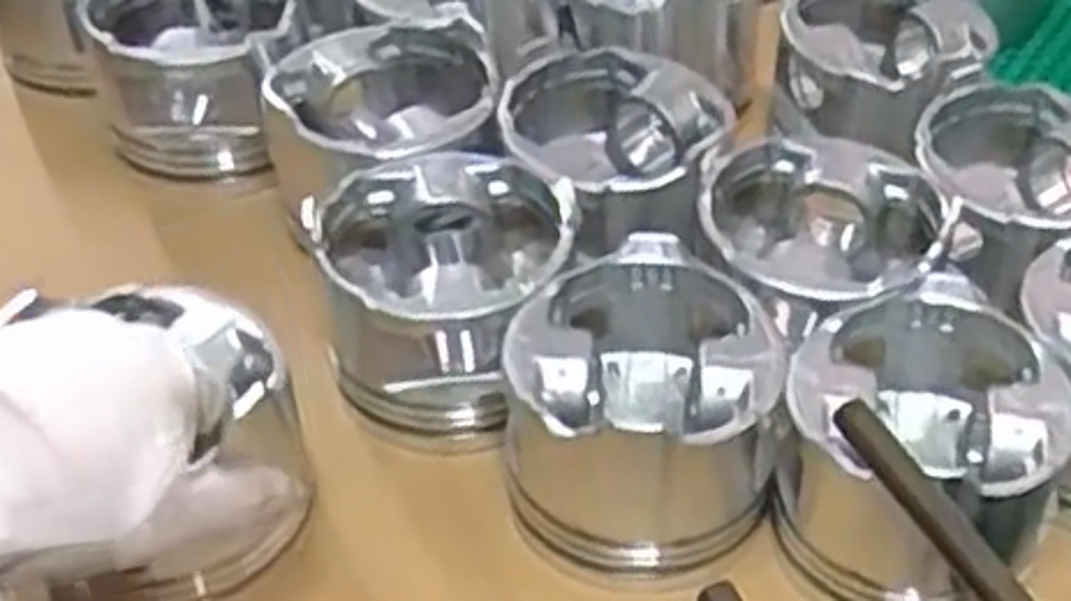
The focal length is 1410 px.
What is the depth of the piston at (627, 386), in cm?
51.7
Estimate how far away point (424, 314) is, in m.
0.523
